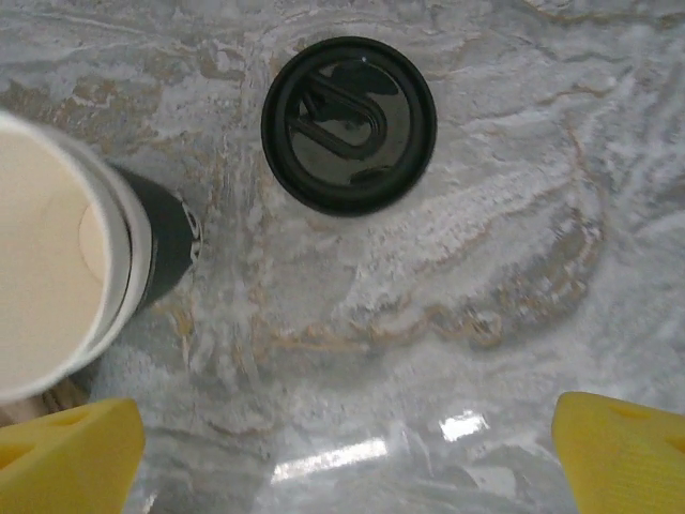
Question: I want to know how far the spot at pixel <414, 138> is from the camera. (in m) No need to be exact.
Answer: 0.22

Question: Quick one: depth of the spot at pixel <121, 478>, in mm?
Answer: 86

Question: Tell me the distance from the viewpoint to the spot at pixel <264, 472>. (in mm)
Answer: 261

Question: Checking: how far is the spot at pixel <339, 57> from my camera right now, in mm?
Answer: 216

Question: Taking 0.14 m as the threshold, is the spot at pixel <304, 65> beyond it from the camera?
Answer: Yes

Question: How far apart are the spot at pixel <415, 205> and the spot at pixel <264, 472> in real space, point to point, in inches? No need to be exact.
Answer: 8

